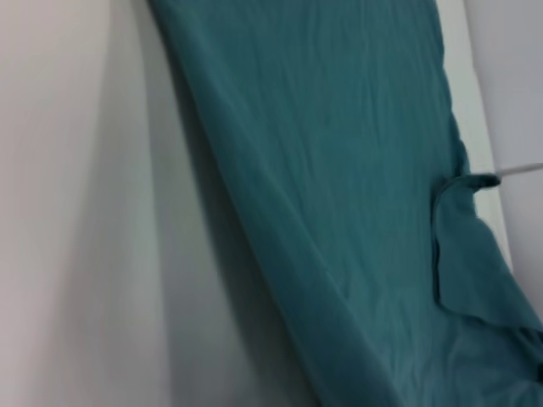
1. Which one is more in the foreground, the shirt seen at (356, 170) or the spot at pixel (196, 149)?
The spot at pixel (196, 149) is in front.
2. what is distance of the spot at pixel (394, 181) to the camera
0.435m, roughly.
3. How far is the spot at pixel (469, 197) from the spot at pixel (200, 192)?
roughly 0.429m
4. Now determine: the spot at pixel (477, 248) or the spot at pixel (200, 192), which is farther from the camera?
The farther one is the spot at pixel (477, 248).
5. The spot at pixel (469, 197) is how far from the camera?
I'd estimate 0.579m.
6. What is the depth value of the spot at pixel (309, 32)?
Its depth is about 0.351m.
